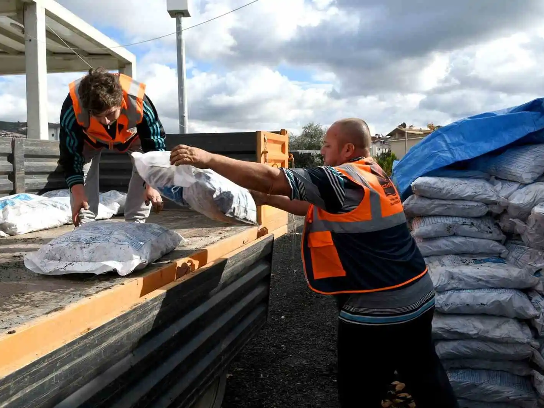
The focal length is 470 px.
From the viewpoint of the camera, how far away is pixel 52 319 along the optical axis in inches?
47.7

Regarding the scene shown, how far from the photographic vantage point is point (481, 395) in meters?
2.68

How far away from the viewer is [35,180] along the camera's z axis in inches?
164

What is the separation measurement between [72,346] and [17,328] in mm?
142

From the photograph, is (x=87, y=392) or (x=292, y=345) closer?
(x=87, y=392)

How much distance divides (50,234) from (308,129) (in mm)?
32222

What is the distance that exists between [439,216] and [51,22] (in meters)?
9.35

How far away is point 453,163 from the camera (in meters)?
3.11

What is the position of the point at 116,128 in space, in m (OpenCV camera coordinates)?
(-0.89, -0.44, 2.68)

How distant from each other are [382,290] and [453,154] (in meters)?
1.55

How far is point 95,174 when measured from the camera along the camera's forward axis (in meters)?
3.22

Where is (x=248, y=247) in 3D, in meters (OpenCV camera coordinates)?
(-0.12, 0.23, 2.50)

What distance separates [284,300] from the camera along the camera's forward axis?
483 cm

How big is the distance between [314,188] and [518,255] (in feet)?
5.98

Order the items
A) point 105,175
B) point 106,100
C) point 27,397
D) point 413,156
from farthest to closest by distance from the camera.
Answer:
point 105,175 → point 413,156 → point 106,100 → point 27,397

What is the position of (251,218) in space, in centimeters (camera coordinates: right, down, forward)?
(-12, 8, 273)

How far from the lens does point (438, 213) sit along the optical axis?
3057 millimetres

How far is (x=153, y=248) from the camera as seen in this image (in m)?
1.91

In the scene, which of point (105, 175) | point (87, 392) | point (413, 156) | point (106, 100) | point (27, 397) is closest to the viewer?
point (27, 397)

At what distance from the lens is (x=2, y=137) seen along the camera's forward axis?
4.08 metres

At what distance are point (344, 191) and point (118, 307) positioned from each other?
2.98 ft

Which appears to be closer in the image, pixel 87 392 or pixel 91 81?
pixel 87 392

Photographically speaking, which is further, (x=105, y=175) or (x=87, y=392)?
(x=105, y=175)
